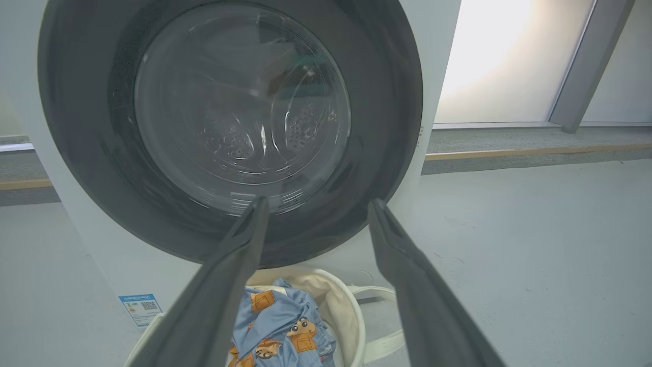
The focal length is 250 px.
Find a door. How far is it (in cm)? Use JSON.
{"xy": [239, 112], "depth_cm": 37.8}
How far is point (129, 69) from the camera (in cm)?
30.5
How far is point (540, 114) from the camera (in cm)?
151.8
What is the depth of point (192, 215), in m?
0.403
